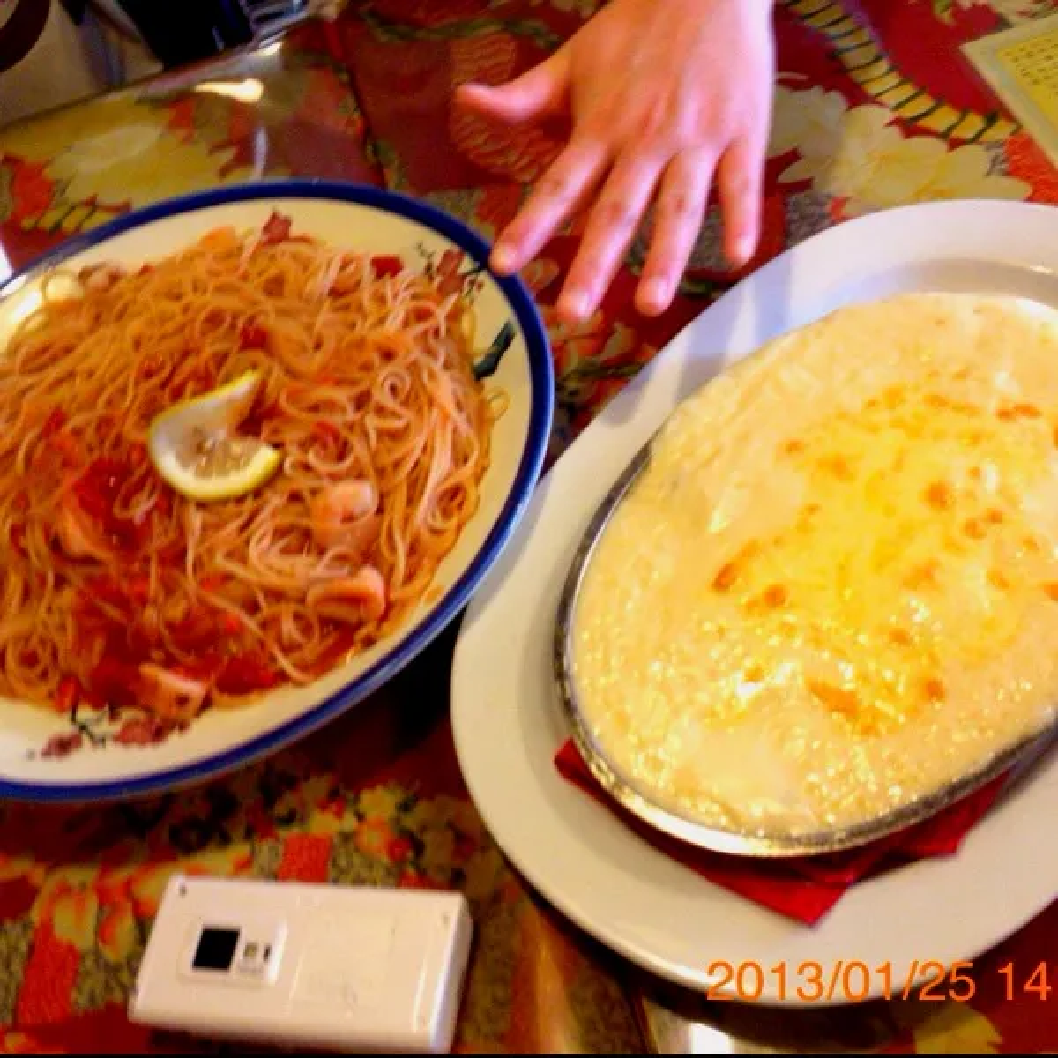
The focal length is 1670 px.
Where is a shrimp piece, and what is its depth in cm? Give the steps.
Position in the image: (350, 596)
Endpoints: (307, 603), (385, 591)
Span in pixels = sqrt((385 - 307)**2 + (603 - 591)**2) = 79 px
True span ~ 2.7 cm
Depth = focal length * true span / span in pixels = 1670 * 2.7 / 79 = 57.1 cm
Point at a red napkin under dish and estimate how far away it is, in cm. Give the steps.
Position in the image: (803, 873)
Endpoints: (559, 771), (951, 852)
Span in pixels = sqrt((951 - 559)**2 + (852 - 771)**2) = 400 px
True span ~ 11.8 cm
Depth = focal length * true span / span in pixels = 1670 * 11.8 / 400 = 49.3 cm
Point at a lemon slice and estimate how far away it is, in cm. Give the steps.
Position in the image: (212, 445)
Endpoints: (159, 473), (260, 383)
Span in pixels = sqrt((260 - 159)**2 + (473 - 383)**2) = 135 px
True span ~ 5.0 cm
Depth = focal length * true span / span in pixels = 1670 * 5.0 / 135 = 61.9 cm
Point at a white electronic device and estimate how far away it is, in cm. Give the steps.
Position in the image: (305, 965)
Endpoints: (143, 958), (464, 972)
Span in pixels = sqrt((464 - 143)**2 + (972 - 958)**2) = 321 px
True span ~ 9.8 cm
Depth = focal length * true span / span in pixels = 1670 * 9.8 / 321 = 51.0 cm
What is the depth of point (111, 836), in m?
0.581
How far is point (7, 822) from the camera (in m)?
0.594
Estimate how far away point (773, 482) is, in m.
0.555
